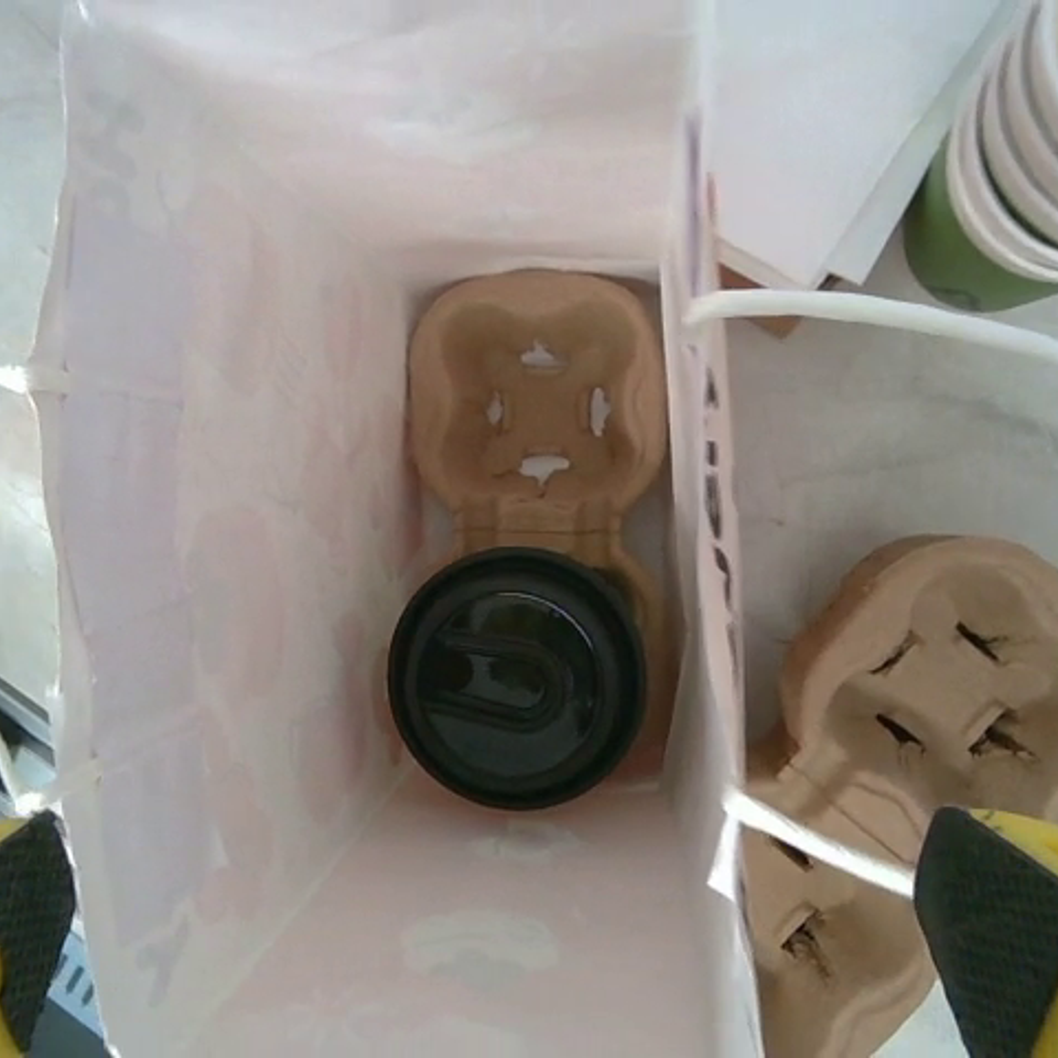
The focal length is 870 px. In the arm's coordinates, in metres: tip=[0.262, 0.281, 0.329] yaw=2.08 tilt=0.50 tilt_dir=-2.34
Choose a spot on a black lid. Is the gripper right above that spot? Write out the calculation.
Black lid: pixel (514, 651)
Spot straight below the gripper: (579, 647)
Gap right in the image ≈ -0.021 m
Gap up in the image ≈ -0.001 m
Image right, in the arm's axes = (cos(yaw), sin(yaw)) = (cos(2.08), sin(2.08)) = (-0.487, 0.873)
Image up, in the arm's axes = (-sin(yaw), cos(yaw)) = (-0.873, -0.487)
Move = gap right × image right + gap up × image up = -0.021 × (-0.487, 0.873) + (-0.001) × (-0.873, -0.487) = (0.011, -0.018) m
New position = tip + move = (0.262, 0.281) + (0.011, -0.018) = (0.273, 0.263) m
Distance to move = √(0.011² + (-0.018)²) = 0.021 m
Lined up (within 0.02 m)? 0.021 ≥ 0.02, so no
